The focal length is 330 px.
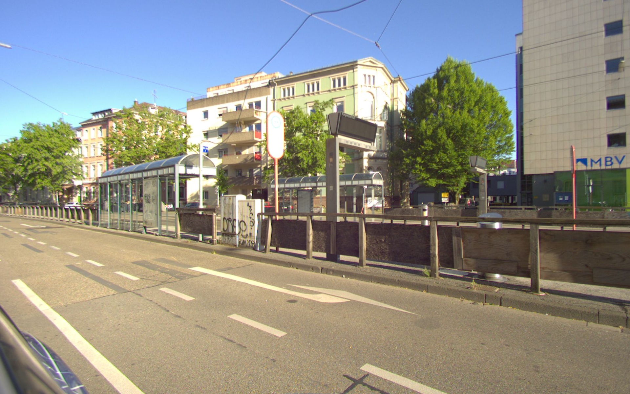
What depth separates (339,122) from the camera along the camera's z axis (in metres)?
7.17

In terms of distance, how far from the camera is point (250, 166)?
139ft

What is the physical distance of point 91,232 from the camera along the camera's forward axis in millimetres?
15587

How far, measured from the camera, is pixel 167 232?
14.5 metres

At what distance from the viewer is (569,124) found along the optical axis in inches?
1235

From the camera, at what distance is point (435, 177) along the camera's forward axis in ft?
98.8

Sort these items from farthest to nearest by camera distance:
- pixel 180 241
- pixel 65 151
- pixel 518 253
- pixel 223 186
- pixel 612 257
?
pixel 65 151 → pixel 223 186 → pixel 180 241 → pixel 518 253 → pixel 612 257

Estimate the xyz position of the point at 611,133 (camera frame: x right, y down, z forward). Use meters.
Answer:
(27.16, -5.45, 29.51)

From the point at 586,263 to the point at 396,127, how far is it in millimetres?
37760

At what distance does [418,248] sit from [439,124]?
29.7m

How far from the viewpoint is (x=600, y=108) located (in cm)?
2993

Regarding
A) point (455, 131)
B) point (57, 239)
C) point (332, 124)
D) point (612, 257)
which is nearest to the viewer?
point (612, 257)

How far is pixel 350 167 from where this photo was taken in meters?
35.9

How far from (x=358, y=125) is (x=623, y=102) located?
39637 mm

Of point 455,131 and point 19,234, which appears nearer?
point 19,234

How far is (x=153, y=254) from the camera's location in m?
9.05

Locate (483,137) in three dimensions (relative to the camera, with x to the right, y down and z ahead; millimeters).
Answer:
(14901, -4918, 28111)

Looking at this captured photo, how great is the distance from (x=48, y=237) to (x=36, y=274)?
30.1 ft

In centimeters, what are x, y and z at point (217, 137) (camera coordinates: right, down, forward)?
(-1276, -780, 4519)

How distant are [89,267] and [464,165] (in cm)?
3157

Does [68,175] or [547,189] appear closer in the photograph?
[547,189]

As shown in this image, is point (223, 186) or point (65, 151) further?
point (65, 151)

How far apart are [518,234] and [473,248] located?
0.66 meters
